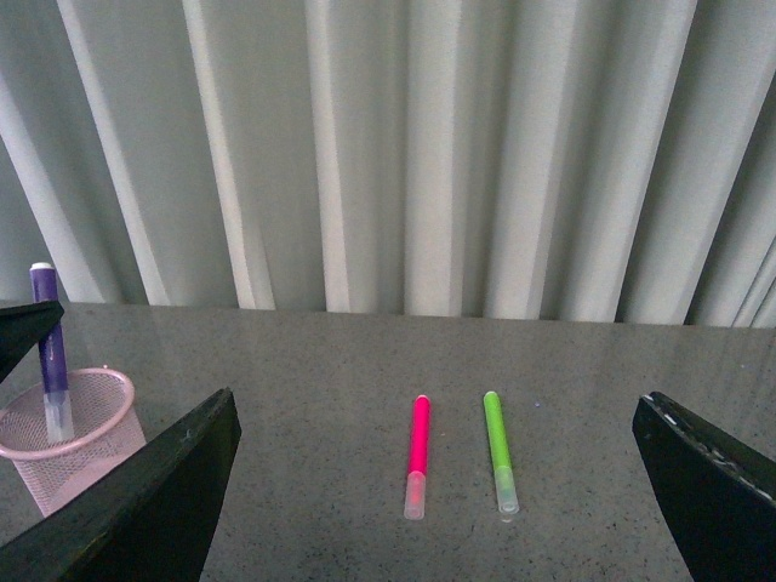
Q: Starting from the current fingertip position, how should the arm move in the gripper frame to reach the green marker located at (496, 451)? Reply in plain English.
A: 8.7 cm to the right, 26.2 cm down and 22.5 cm forward, gripper frame.
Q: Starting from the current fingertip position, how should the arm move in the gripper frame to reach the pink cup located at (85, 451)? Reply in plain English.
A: 20.7 cm to the left, 17.5 cm down and 14.4 cm forward, gripper frame.
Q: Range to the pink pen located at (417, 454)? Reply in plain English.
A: Somewhere near 42.2 cm.
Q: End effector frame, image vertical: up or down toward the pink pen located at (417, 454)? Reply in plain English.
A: It has to go down to point at the pink pen located at (417, 454).
